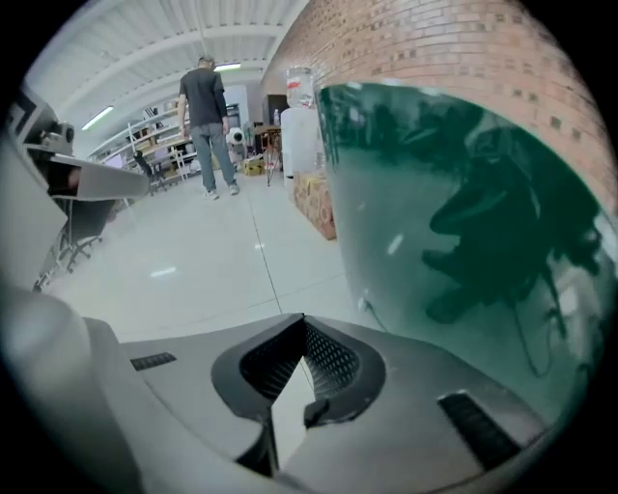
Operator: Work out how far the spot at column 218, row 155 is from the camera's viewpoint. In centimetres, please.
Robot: Looks like 136 cm.
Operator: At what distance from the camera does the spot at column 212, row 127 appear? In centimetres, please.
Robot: Close to 114 cm.
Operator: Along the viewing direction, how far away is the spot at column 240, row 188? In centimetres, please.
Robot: It's 184 cm away.
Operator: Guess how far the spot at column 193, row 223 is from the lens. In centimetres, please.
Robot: Roughly 112 cm.
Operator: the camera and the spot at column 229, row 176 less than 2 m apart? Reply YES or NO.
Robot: YES.
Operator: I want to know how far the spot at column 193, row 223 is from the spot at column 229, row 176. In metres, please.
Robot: 0.74 m or so.
